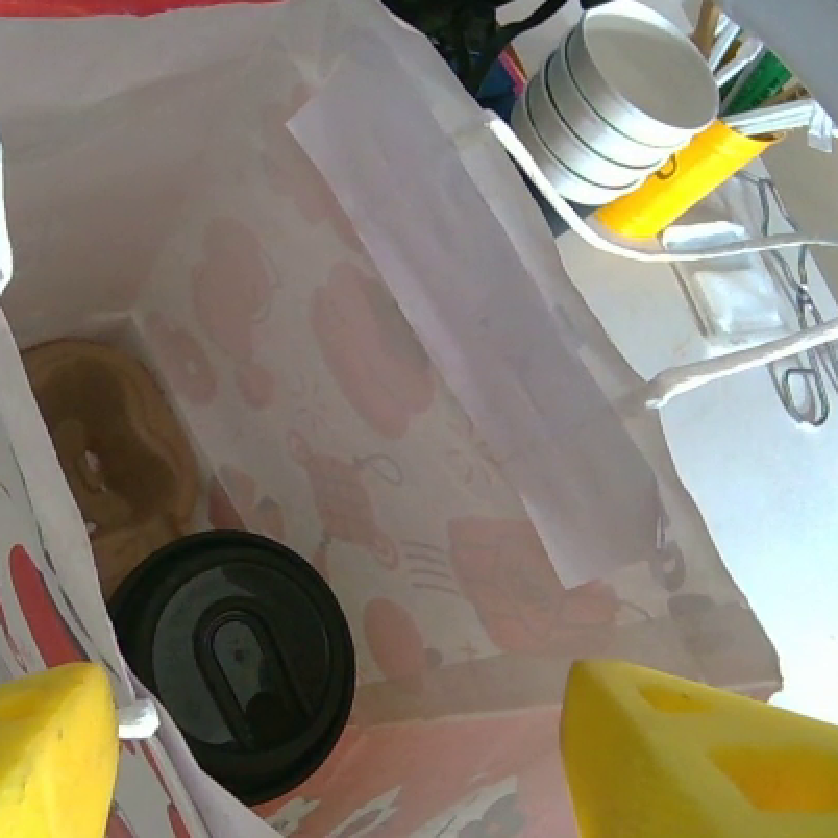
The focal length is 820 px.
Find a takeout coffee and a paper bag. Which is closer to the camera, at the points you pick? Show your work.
Takeout coffee: at (234, 666), depth ≈ 27.3 cm
Paper bag: at (449, 424), depth ≈ 23.8 cm
Depths: 23.8 < 27.3
Answer: paper bag
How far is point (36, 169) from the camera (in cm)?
23.9
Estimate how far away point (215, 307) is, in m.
0.320
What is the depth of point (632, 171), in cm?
44.0
